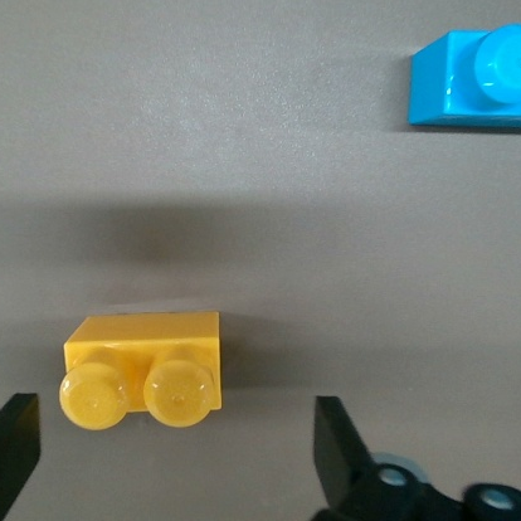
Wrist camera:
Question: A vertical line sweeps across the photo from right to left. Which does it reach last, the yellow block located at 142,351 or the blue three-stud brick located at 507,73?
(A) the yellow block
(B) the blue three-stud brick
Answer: (A) the yellow block

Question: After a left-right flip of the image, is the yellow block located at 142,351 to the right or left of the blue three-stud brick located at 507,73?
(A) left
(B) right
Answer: (B) right

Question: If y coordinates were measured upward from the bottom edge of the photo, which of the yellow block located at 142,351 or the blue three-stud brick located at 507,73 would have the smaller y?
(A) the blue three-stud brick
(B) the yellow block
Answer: (B) the yellow block

